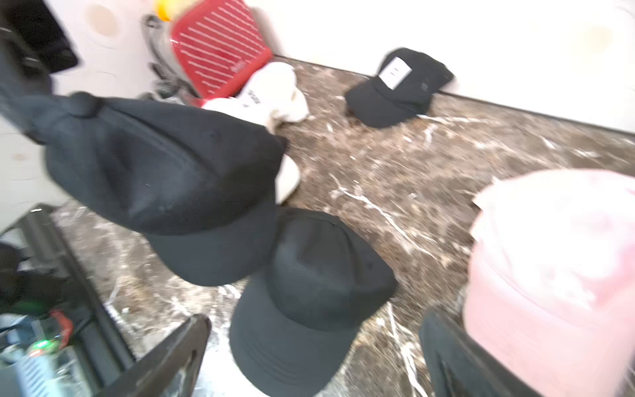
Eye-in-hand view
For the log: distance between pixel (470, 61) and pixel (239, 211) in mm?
556 mm
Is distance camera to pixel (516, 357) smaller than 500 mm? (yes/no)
Yes
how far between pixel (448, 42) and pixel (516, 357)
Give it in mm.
They're about 523 mm apart.
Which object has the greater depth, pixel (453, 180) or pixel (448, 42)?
Looks like pixel (448, 42).
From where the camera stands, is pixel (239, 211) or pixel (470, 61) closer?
Should be pixel (239, 211).
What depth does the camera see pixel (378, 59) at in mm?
About 579 mm from the camera.
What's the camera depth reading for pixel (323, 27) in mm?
Somewhere near 605 mm.
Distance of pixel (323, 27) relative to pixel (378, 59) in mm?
They're about 173 mm apart.
